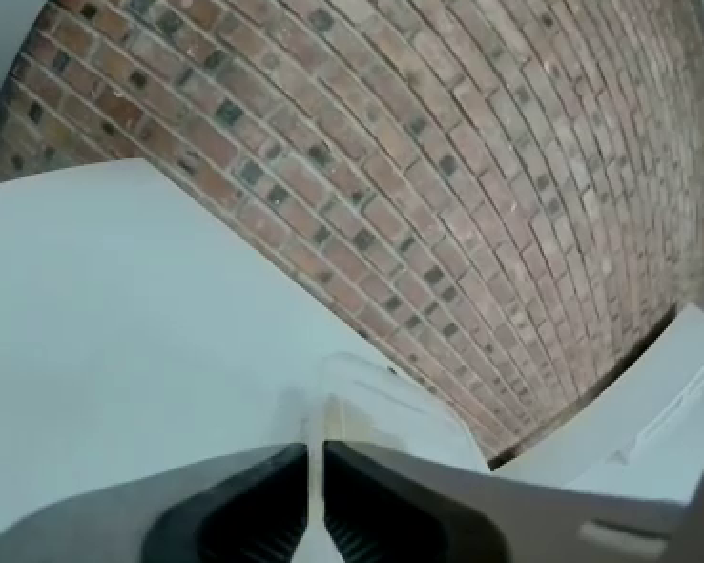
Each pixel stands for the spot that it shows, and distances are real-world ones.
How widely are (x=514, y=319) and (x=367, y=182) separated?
609 millimetres

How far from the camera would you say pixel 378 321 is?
727 millimetres

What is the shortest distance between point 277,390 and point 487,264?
0.61 meters

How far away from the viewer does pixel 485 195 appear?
2.062ft

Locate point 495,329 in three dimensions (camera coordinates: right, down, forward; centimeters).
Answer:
(43.2, 13.7, 82.5)

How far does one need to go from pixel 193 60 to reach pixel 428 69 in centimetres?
42.7

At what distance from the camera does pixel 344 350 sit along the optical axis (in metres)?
0.57

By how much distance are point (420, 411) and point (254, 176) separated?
0.65m

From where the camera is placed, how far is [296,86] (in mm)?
465

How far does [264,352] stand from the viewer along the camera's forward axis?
13.99 inches

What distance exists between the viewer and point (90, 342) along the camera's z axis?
6.58 inches

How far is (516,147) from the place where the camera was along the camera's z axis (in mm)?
590

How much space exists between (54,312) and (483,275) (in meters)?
0.81

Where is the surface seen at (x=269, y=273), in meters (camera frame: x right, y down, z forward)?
(-0.160, -0.016, 0.549)

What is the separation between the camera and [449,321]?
77.2 centimetres

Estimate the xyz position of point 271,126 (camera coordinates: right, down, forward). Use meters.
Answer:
(-0.140, -0.287, 0.487)

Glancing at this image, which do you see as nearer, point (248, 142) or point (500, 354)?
point (248, 142)

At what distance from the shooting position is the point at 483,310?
77.9 cm

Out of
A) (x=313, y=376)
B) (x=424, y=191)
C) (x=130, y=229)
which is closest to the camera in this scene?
(x=130, y=229)

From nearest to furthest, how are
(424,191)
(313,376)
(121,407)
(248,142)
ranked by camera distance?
(121,407) → (313,376) → (248,142) → (424,191)

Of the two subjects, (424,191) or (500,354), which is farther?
(500,354)

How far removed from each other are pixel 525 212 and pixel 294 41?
625 millimetres

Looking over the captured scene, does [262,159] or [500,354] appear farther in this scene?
[500,354]
